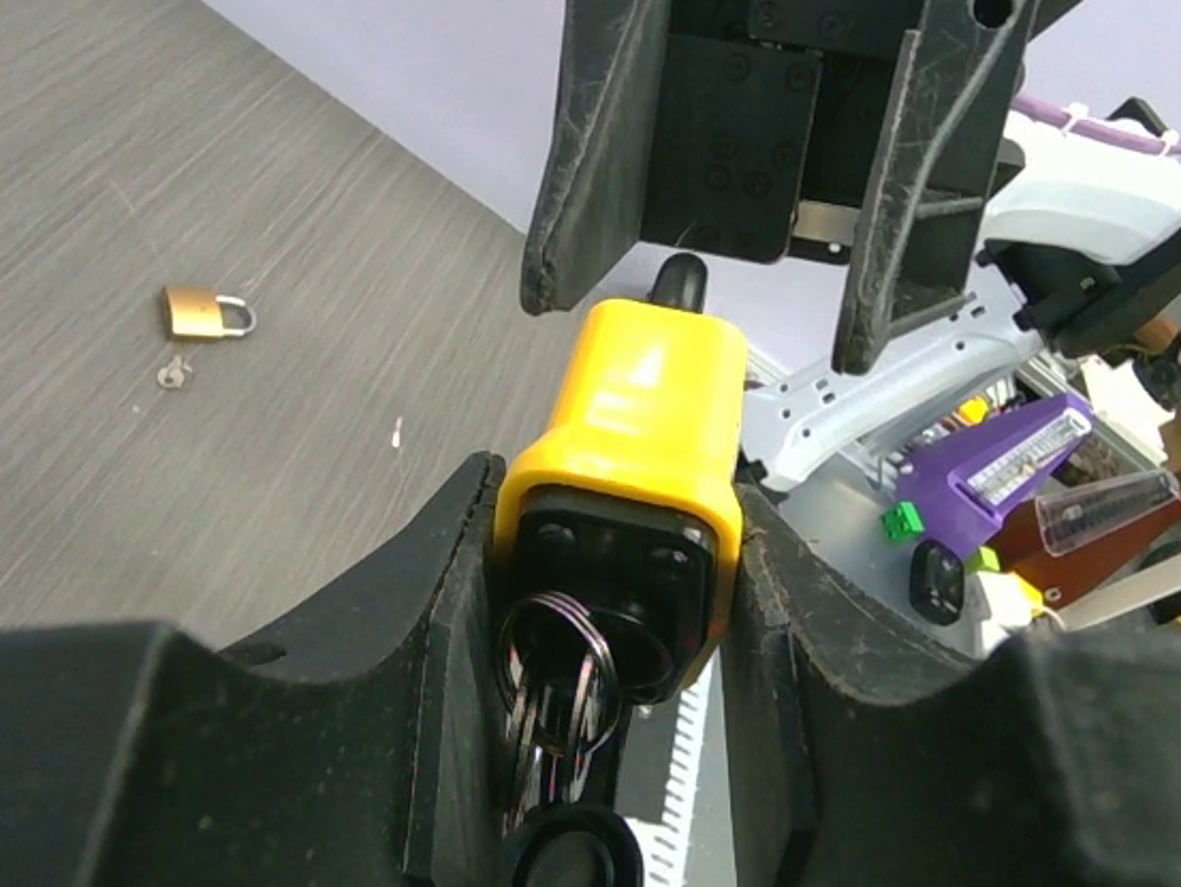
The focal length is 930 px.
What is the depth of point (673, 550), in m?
0.104
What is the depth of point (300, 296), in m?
0.663
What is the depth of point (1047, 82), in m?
0.743
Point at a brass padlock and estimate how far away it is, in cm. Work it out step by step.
Location: (201, 310)
Opposite edges: (165, 313), (253, 313)
Apparent span = 253 − 165 = 88 px
True span ≈ 5.7 cm
Depth = focal length × true span ÷ apparent span = 930 × 5.7 ÷ 88 = 60.2 cm
